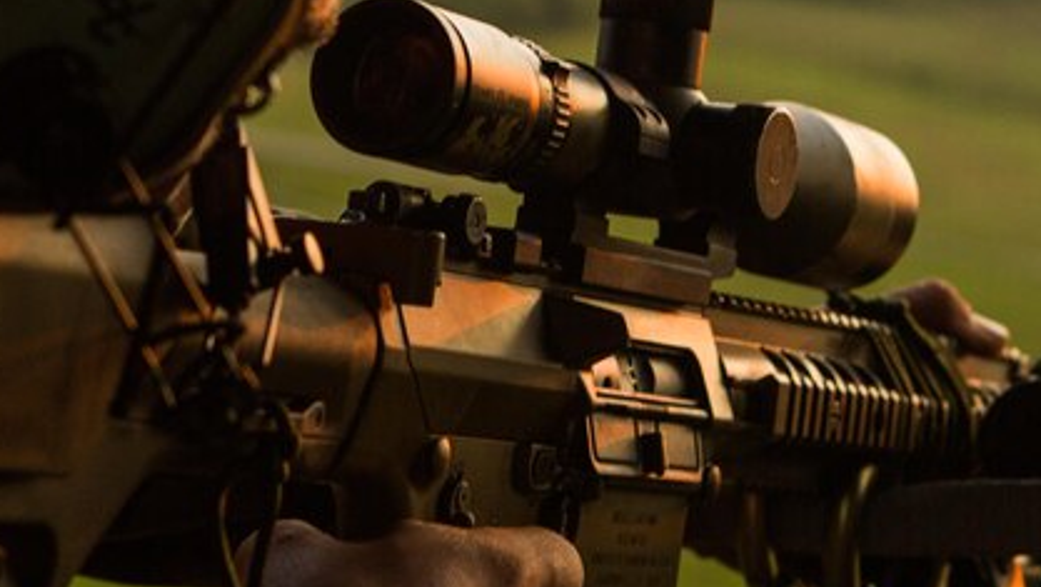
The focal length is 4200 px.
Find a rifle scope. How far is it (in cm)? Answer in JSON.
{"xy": [620, 128], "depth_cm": 150.8}
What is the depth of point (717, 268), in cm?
155.7
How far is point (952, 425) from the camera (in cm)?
170.6
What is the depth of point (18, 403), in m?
1.124
